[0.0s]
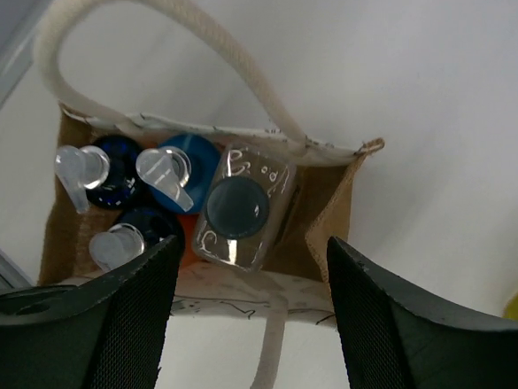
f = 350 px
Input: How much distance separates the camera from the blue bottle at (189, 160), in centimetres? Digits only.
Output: 22.3
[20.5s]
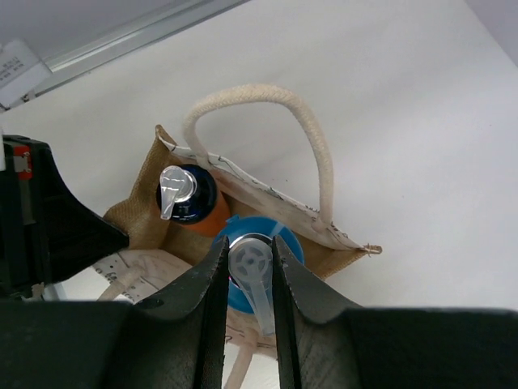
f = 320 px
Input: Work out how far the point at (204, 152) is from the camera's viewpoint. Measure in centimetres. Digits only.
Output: 25.8
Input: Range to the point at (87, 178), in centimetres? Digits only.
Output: 42.5
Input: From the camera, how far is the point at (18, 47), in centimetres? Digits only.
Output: 17.9
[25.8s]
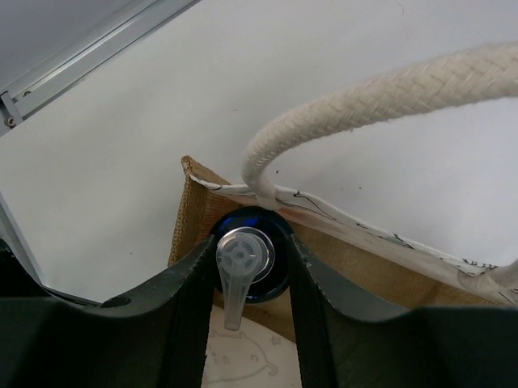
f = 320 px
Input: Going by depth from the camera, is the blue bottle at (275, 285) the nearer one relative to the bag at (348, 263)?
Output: yes
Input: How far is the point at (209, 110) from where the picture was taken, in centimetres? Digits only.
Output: 33.9
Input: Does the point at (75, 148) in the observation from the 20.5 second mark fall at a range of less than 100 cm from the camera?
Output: yes
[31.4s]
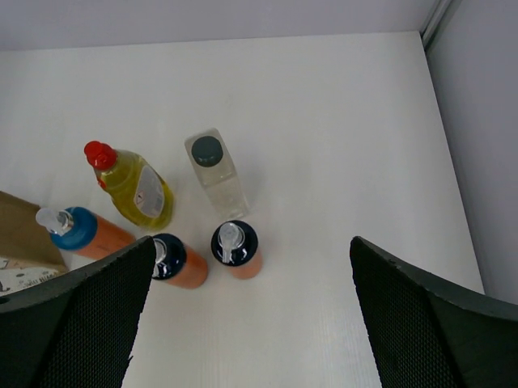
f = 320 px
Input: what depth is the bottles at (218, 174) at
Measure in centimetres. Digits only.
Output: 37.1
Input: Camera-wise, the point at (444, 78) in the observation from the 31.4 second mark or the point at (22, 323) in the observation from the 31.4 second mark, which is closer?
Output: point at (22, 323) in the observation from the 31.4 second mark
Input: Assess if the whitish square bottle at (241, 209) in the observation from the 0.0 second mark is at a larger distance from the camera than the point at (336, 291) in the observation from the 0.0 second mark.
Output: yes
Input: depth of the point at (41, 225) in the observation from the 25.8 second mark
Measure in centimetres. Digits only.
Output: 33.6
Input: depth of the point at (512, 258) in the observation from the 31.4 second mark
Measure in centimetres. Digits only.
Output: 44.8
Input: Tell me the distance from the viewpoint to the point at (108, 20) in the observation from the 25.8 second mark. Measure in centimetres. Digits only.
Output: 38.5
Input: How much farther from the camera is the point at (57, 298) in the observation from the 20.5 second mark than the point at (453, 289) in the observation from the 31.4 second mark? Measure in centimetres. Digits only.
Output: 30.6
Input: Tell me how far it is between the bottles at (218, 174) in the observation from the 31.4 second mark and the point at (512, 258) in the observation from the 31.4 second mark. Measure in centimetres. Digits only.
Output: 43.3
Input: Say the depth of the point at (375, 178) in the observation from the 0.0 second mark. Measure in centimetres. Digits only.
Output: 34.9
